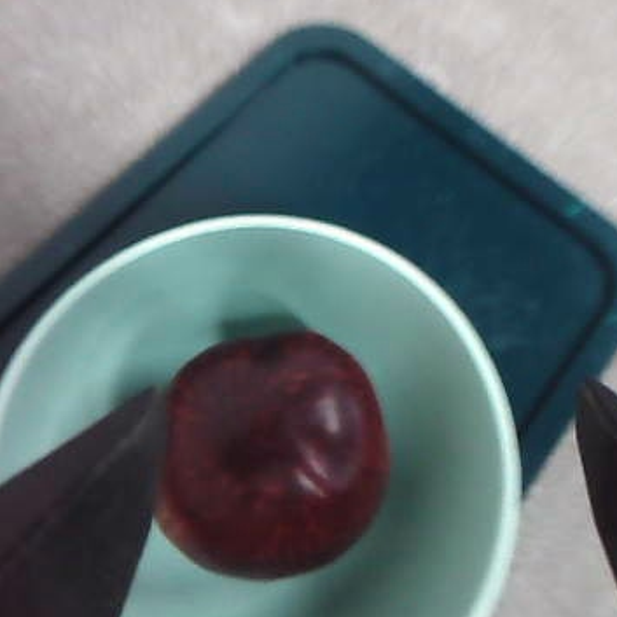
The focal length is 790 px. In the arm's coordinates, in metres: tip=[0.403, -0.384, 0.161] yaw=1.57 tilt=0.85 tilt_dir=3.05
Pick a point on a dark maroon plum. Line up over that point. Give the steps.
Dark maroon plum: at (271, 451)
Where the gripper would land: (350, 489)
Gap right in the image ≈ -0.019 m
Gap up in the image ≈ 0.007 m
Image right, in the arm's axes = (cos(yaw), sin(yaw)) = (cos(1.57), sin(1.57)) = (0.001, 1.000)
Image up, in the arm's axes = (-sin(yaw), cos(yaw)) = (-1.000, 0.001)
Move = gap right × image right + gap up × image up = -0.019 × (0.001, 1.000) + 0.007 × (-1.000, 0.001) = (-0.007, -0.019) m
New position = tip + move = (0.403, -0.384) + (-0.007, -0.019) = (0.396, -0.403) m
Distance to move = √((-0.007)² + (-0.019)²) = 0.02025 m
Lined up before moving (within 0.02 m)? 0.02025 ≥ 0.02, so no
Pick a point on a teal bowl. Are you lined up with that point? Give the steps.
Teal bowl: at (453, 374)
Where the gripper would land: (350, 489)
Gap right in the image ≈ 0.027 m
Gap up in the image ≈ 0.030 m
Image right, in the arm's axes = (cos(yaw), sin(yaw)) = (cos(1.57), sin(1.57)) = (0.001, 1.000)
Image up, in the arm's axes = (-sin(yaw), cos(yaw)) = (-1.000, 0.001)
Move = gap right × image right + gap up × image up = 0.027 × (0.001, 1.000) + 0.030 × (-1.000, 0.001) = (-0.030, 0.027) m
New position = tip + move = (0.403, -0.384) + (-0.030, 0.027) = (0.373, -0.357) m
Distance to move = √((-0.030)² + 0.027²) = 0.040 m
Lined up (within 0.02 m)? 0.040 ≥ 0.02, so no
